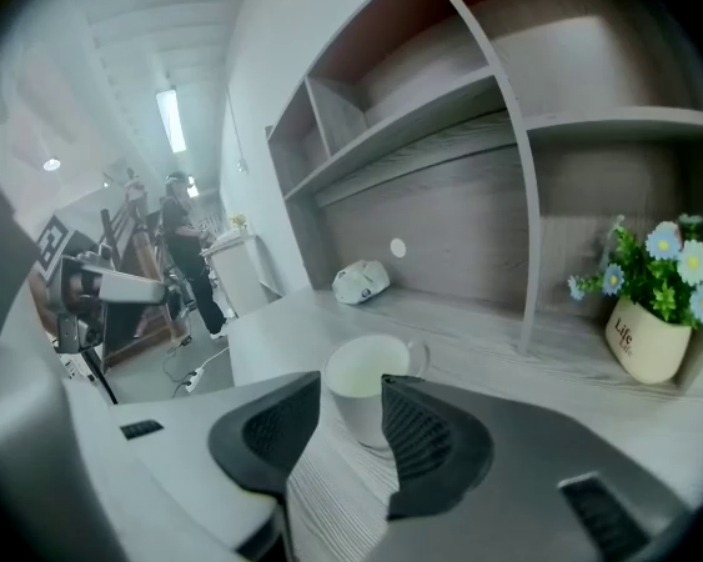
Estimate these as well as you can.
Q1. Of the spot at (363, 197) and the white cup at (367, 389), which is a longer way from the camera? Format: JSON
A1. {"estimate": "spot at (363, 197)"}

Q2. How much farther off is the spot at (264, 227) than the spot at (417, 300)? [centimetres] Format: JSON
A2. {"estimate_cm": 105.8}

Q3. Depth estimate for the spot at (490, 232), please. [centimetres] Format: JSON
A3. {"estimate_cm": 29.1}

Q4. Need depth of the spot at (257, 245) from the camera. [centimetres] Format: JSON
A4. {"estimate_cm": 193.7}

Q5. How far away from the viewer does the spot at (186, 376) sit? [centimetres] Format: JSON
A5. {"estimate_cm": 99.7}

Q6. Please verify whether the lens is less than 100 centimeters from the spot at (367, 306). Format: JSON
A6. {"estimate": true}

